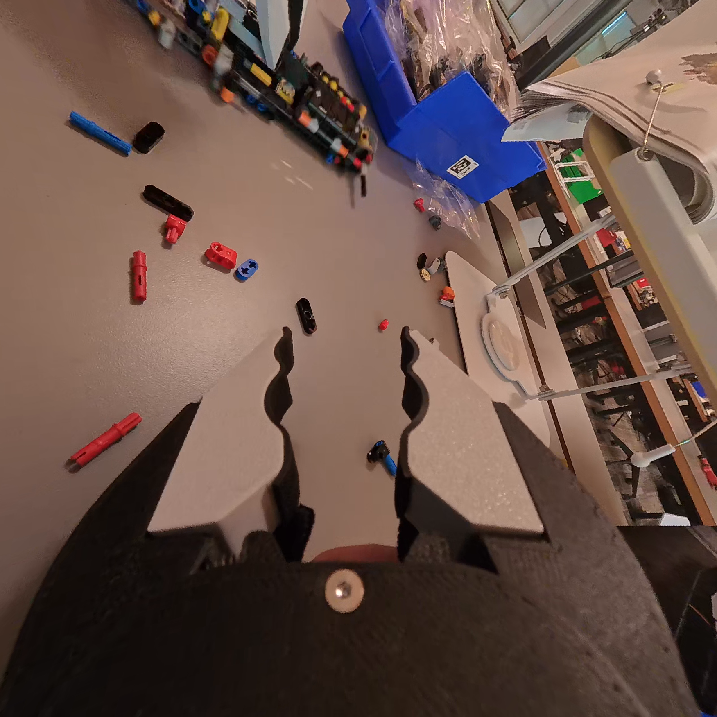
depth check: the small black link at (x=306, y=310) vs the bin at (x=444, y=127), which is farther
The bin
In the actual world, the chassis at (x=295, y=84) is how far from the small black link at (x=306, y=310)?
18 centimetres
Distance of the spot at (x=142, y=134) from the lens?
17 centimetres
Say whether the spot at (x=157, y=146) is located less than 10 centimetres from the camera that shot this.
No
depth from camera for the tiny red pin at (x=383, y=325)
25 centimetres
